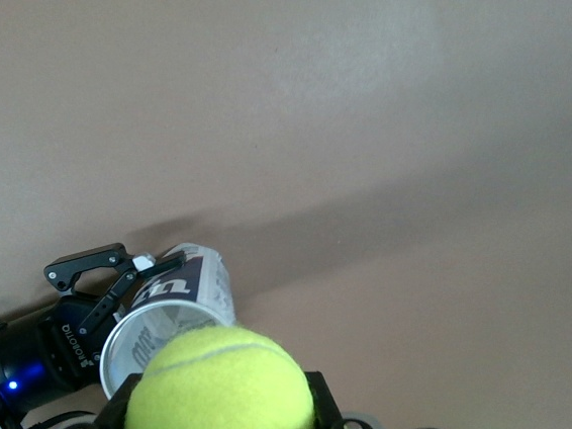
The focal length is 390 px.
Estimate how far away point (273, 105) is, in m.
0.387
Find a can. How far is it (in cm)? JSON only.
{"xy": [186, 298], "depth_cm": 22.6}
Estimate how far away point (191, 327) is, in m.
0.232
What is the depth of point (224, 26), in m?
0.367
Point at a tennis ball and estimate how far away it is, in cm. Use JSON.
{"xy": [220, 407], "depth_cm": 11.2}
